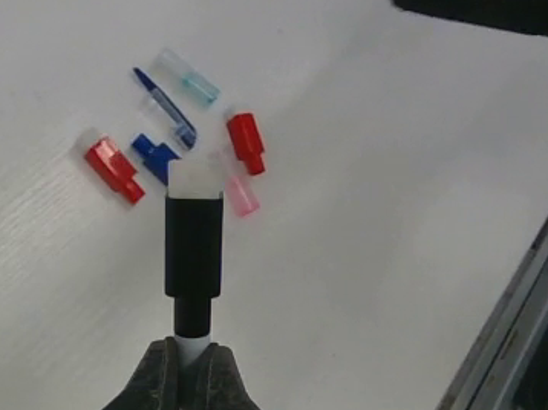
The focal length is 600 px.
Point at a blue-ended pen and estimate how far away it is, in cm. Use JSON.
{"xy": [184, 127], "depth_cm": 31.6}
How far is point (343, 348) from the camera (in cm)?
34.9
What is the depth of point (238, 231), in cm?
32.8
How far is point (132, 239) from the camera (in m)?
0.296
